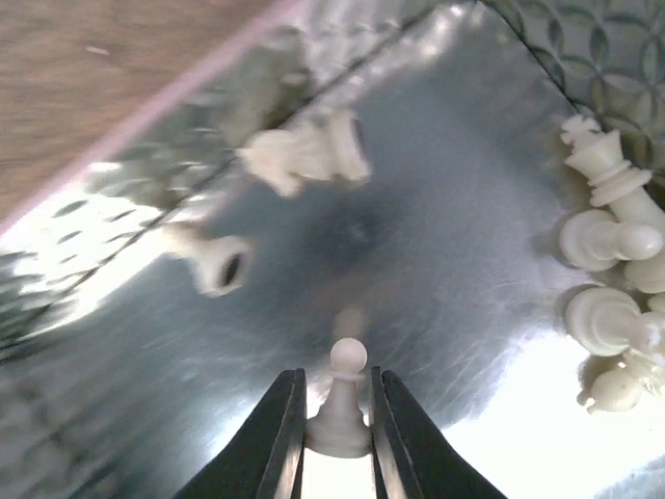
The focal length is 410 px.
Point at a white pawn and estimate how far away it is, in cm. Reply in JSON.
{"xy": [338, 431], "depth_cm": 9.3}
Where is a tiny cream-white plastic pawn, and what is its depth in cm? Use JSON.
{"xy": [594, 241], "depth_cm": 9.8}
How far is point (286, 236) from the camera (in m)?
0.113
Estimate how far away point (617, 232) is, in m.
0.093
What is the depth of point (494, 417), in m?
0.112
